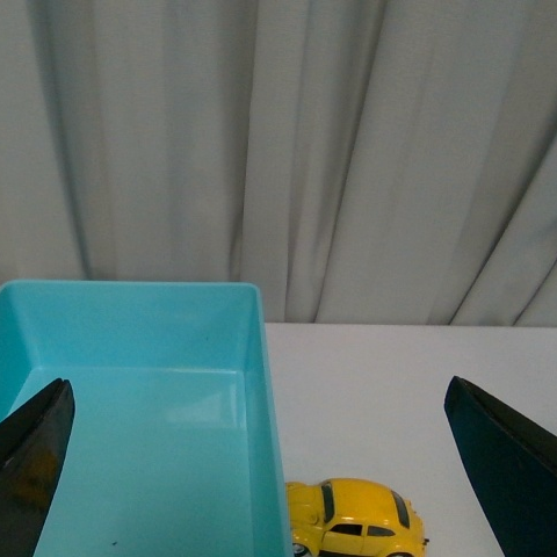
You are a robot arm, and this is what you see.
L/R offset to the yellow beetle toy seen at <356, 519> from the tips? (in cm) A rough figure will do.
About 9 cm right, I think.

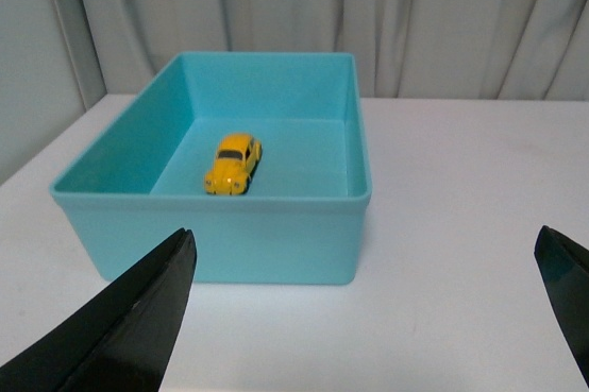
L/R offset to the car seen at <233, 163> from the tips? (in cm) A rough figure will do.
About 10 cm left, I think.

